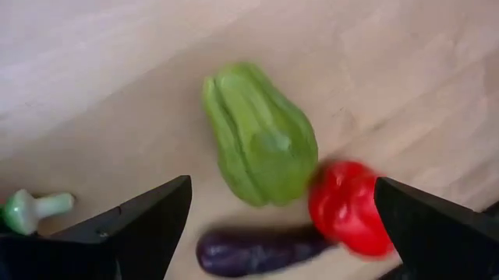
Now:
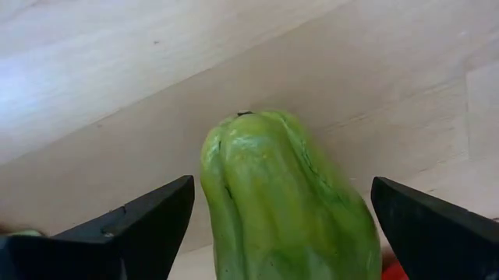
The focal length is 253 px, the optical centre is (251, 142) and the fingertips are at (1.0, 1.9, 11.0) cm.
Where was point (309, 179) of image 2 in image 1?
[269, 97]
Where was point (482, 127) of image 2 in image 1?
[356, 66]
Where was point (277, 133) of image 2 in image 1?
[248, 73]
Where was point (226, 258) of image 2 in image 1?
[229, 153]
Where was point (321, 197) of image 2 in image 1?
[278, 105]
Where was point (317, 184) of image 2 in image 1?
[274, 100]
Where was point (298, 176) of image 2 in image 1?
[263, 95]
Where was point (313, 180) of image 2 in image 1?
[272, 97]
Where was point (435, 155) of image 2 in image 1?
[335, 85]
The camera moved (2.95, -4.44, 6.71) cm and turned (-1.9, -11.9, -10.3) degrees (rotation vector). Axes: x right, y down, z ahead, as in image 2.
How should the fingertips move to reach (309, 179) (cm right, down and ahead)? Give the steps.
Match in image 1: (269, 97)
Lens distortion: small
Without the rotation = (269, 97) rotated by (1.9, 11.9, 10.3) degrees = (332, 95)
Shift in y = 95 - 179 = -84 px
Pixels from centre = 95 - 142 = -47 px
Depth = (focal length * move down - pixels from centre * move ahead) / shift = (253 * (-4.44) - (-47) * 6.71) / (-84) = (-1123.32 - (-315.37)) / (-84) = -807.95 / (-84) = 9.6 cm
Right of the camera = (x - centre x) * depth / focal length = (309 - 251) * 9.6 / 253 = 2.2 cm
Down from the camera = (y - centre y) * depth / focal length = (179 - 142) * 9.6 / 253 = 1.4 cm
From the fingertips = (right, down, depth) - fingertips = (2.2, 1.4, 9.6) - (1.0, 1.9, 11.0) = (1.2, -0.5, -1.4) cm
Between the fingers? yes
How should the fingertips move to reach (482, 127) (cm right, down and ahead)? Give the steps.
Match in image 1: (356, 66)
Lens distortion: small
Without the rotation = (356, 66) rotated by (1.9, 11.9, 10.3) degrees = (441, 74)
Shift in y = 74 - 127 = -53 px
Pixels from centre = 74 - 142 = -68 px
Depth = (focal length * move down - pixels from centre * move ahead) / shift = (253 * (-4.44) - (-68) * 6.71) / (-53) = (-1123.32 - (-456.28)) / (-53) = -667.04 / (-53) = 12.6 cm
Right of the camera = (x - centre x) * depth / focal length = (482 - 251) * 12.6 / 253 = 11.5 cm
Down from the camera = (y - centre y) * depth / focal length = (127 - 142) * 12.6 / 253 = -0.7 cm
From the fingertips = (right, down, depth) - fingertips = (11.5, -0.7, 12.6) - (1.0, 1.9, 11.0) = (10.5, -2.6, 1.6) cm
Between the fingers? no
